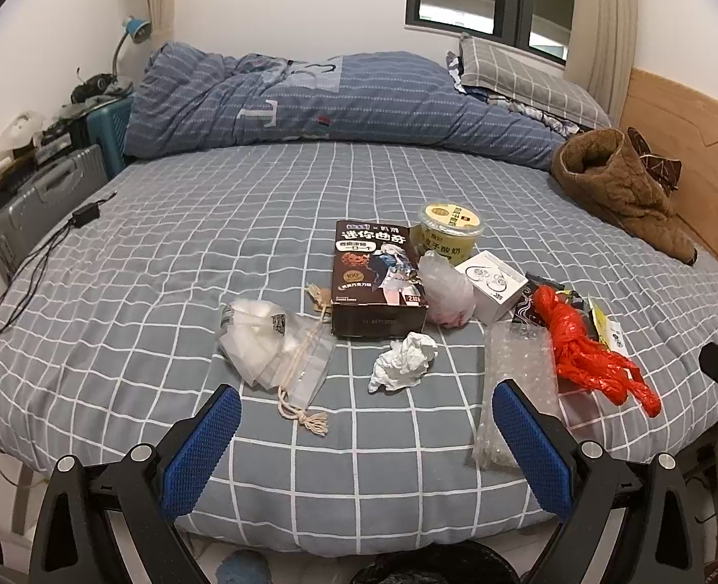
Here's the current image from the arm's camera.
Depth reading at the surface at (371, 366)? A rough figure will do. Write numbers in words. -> two hundred eighty-seven millimetres
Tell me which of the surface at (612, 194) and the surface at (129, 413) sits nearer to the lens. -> the surface at (129, 413)
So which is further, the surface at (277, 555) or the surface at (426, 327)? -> the surface at (277, 555)
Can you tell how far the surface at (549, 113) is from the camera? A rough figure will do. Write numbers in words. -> eight hundred thirty-one millimetres
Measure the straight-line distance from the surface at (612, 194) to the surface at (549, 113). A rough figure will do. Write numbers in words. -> four hundred eighty-four millimetres
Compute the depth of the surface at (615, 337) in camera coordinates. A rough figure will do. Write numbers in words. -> three hundred fourteen millimetres
